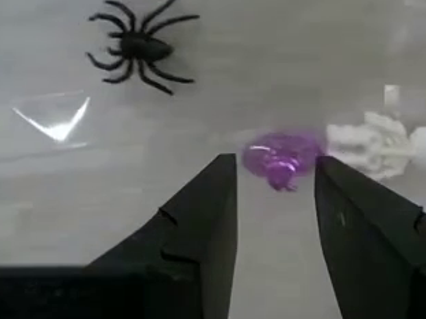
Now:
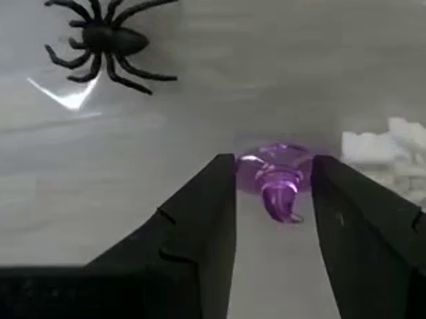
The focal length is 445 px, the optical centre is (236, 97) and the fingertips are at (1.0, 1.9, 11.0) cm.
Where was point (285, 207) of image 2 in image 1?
[283, 180]
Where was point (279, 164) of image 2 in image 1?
[279, 149]
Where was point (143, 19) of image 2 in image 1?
[168, 33]
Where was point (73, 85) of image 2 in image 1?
[107, 86]
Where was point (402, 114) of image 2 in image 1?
[374, 109]
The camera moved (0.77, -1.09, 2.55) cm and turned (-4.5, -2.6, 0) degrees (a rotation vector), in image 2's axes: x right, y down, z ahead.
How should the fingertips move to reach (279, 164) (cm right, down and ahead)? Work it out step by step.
Same point in image 1: (279, 149)
Lens distortion: small
Without the rotation = (279, 149) rotated by (4.5, 2.6, 0) degrees = (299, 114)
Disparity in y = 114 - 164 = -50 px
Pixels from centre = 114 - 97 = 17 px
Depth = (focal length · move down - pixels from centre · move ahead) / disparity = (445 · (-1.09) - 17 · 2.55) / (-50) = (-485.05 - 43.35) / (-50) = -528.4 / (-50) = 10.6 cm
Right of the camera = (x - centre x) · depth / focal length = (279 - 236) · 10.6 / 445 = 1.0 cm
Down from the camera = (y - centre y) · depth / focal length = (164 - 97) · 10.6 / 445 = 1.6 cm
From the fingertips = (right, down, depth) - fingertips = (1.0, 1.6, 10.6) - (1.0, 1.9, 11.0) = (0.0, -0.3, -0.4) cm
Is that point where the fingertips would close? yes
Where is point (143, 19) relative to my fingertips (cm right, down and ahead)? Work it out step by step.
Same point in image 1: (168, 33)
Lens distortion: small
Without the rotation = (168, 33) rotated by (4.5, 2.6, 0) degrees = (188, -3)
Disparity in x = 188 - 143 = 45 px
Pixels from centre = 188 - 236 = -48 px
Depth = (focal length · move right - pixels from centre · move ahead) / disparity = (445 · 0.77 - (-48) · 2.55) / 45 = (342.65 - (-122.4)) / 45 = 465.05 / 45 = 10.3 cm
Right of the camera = (x - centre x) · depth / focal length = (143 - 236) · 10.3 / 445 = -2.2 cm
Down from the camera = (y - centre y) · depth / focal length = (19 - 97) · 10.3 / 445 = -1.8 cm
From the fingertips = (right, down, depth) - fingertips = (-2.2, -1.8, 10.3) - (1.0, 1.9, 11.0) = (-3.2, -3.7, -0.7) cm
Is that point where the fingertips would close? no
